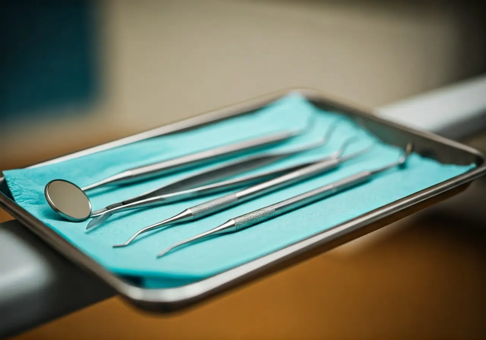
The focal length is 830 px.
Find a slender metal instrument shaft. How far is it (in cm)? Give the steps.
Position in the image: (289, 204)
Edges: (157, 255), (410, 152)
Apparent span = sqrt((410 - 157)^2 + (255 - 152)^2) = 273 px
Real span ≈ 12.6 cm
Depth = focal length * real span / apparent span = 830 * 12.6 / 273 = 38.3 cm
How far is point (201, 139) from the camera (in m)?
0.465
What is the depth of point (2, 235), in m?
0.355
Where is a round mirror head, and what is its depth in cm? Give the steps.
Position in the image: (68, 200)
Edges: (47, 184), (89, 216)
Apparent span = sqrt((89 - 47)^2 + (216 - 184)^2) = 53 px
Real span ≈ 2.4 cm
Depth = focal length * real span / apparent span = 830 * 2.4 / 53 = 37.6 cm
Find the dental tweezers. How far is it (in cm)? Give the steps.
Position in the image: (207, 178)
Edges: (88, 224), (337, 125)
Apparent span = sqrt((337 - 88)^2 + (224 - 125)^2) = 268 px
Real span ≈ 13.2 cm
Depth = focal length * real span / apparent span = 830 * 13.2 / 268 = 40.9 cm
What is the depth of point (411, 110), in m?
0.509
